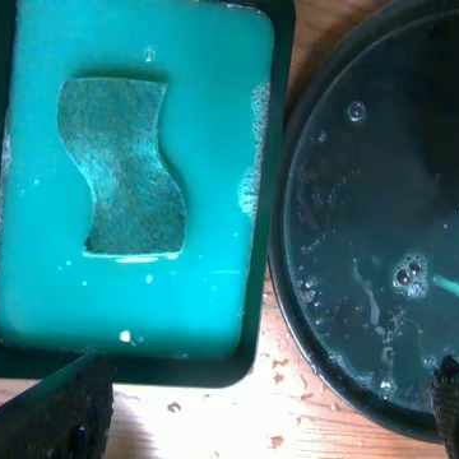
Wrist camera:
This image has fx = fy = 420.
<question>Required end-effector translation to the green sponge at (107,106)?</question>
<answer>10.9cm left, 2.6cm up and 20.9cm forward.</answer>
